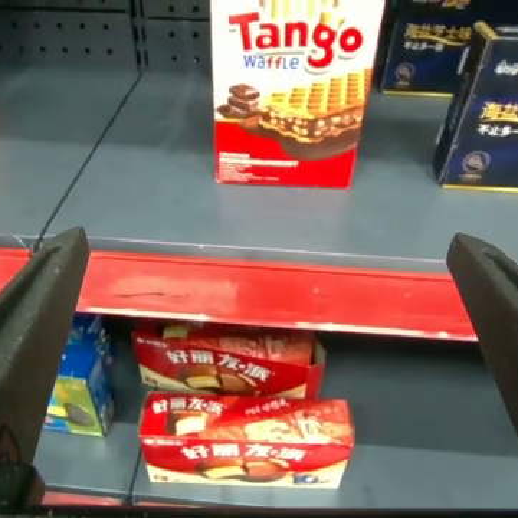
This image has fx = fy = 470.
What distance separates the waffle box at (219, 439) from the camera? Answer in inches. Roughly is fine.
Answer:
21 in
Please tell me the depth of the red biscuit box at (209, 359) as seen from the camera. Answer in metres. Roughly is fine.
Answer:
0.63 m
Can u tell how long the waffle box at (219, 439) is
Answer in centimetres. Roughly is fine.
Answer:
24 cm
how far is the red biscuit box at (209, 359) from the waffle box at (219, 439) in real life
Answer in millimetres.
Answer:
122 mm
